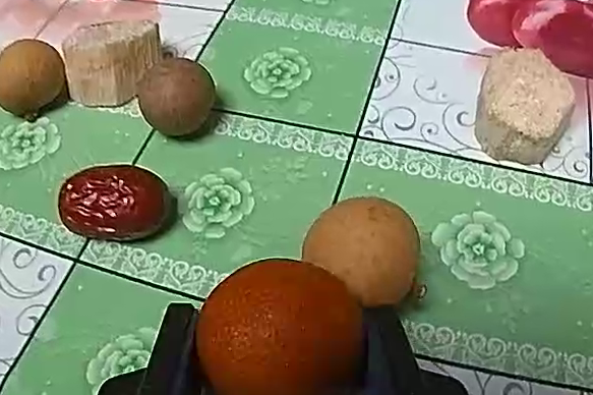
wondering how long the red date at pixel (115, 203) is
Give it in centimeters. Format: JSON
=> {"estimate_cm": 3.0}
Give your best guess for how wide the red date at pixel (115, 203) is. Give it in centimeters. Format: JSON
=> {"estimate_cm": 1.9}
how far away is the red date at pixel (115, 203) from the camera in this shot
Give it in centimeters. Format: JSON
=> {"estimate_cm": 15.0}
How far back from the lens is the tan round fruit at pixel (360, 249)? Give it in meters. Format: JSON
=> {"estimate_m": 0.128}
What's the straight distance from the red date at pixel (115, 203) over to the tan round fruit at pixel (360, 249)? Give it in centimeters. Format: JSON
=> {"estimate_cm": 6.1}
